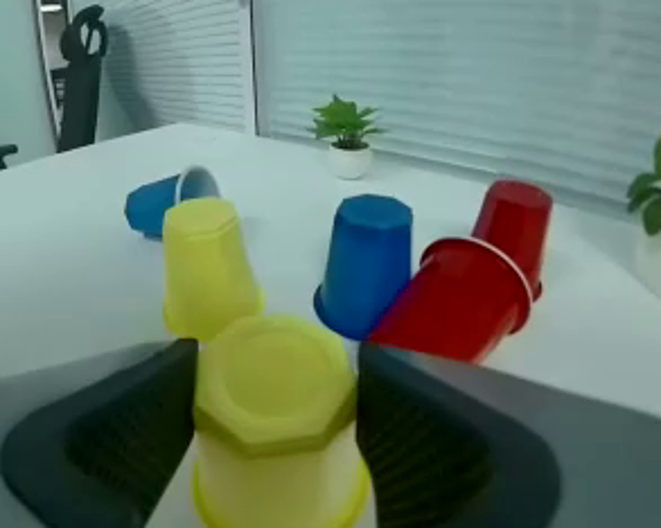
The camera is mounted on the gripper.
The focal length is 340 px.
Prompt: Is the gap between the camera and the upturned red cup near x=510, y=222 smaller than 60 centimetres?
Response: yes

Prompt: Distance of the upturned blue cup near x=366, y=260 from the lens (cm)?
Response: approx. 19.8 centimetres

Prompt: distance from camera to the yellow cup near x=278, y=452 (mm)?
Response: approx. 89 millimetres

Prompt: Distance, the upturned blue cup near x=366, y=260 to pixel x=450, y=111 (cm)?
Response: approx. 34.9 centimetres

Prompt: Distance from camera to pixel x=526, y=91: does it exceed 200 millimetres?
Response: yes

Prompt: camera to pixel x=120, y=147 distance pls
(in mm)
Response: approx. 568 millimetres

